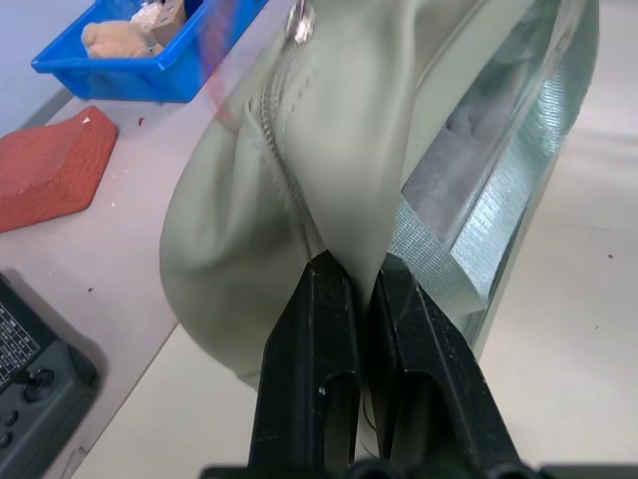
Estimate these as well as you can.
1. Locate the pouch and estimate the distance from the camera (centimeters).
329,150, 7.5 centimeters
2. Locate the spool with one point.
There isn't a spool in this view.
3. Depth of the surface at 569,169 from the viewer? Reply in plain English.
24.3 centimeters from the camera.
